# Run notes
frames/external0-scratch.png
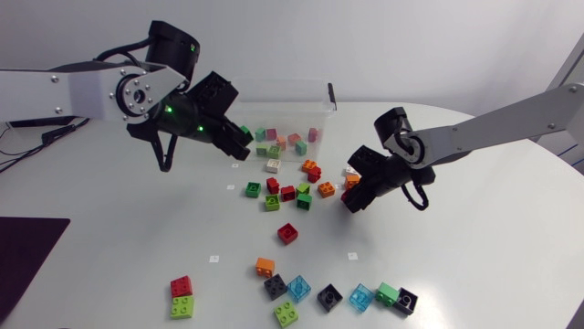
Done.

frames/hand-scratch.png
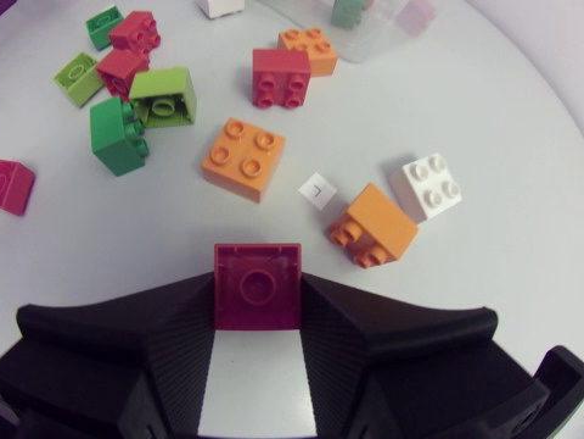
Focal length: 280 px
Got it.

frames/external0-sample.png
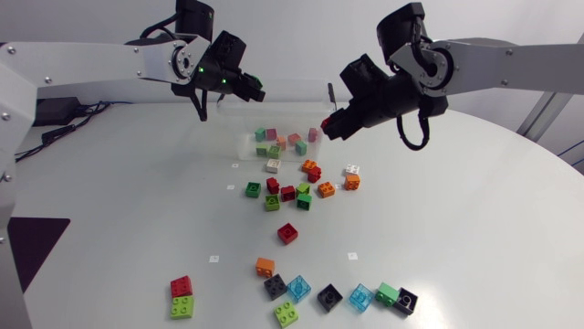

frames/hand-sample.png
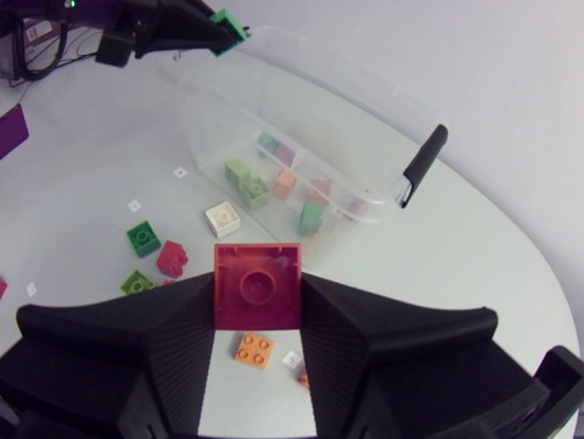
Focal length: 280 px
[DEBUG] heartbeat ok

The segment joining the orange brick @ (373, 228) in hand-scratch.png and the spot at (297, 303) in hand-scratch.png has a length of 4 cm.
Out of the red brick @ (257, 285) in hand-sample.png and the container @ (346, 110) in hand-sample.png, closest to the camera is the red brick.
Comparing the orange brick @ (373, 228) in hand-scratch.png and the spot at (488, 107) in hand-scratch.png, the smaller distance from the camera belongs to the orange brick @ (373, 228) in hand-scratch.png.
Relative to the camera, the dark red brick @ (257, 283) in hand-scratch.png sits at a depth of 10 cm.
